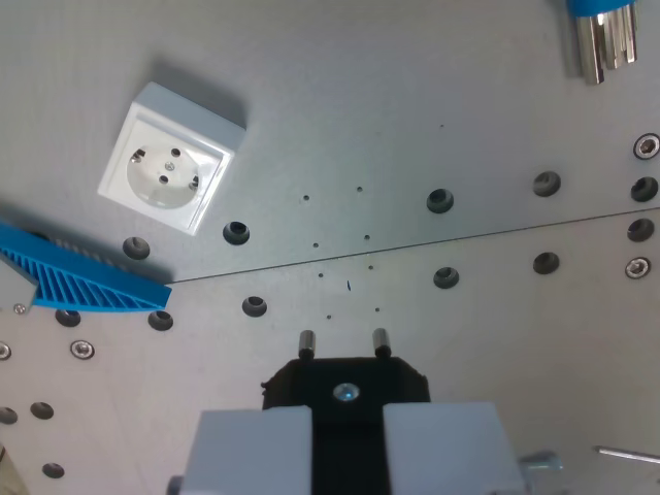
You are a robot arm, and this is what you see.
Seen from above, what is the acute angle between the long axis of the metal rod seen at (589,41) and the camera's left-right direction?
70 deg
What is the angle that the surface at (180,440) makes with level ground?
0 deg
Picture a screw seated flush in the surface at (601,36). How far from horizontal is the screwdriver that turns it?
78 deg
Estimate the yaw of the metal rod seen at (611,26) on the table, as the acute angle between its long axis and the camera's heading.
15 deg
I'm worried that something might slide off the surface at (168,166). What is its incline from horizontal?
5 deg
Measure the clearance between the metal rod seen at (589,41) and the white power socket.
20 cm
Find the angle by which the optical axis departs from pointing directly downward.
27 deg
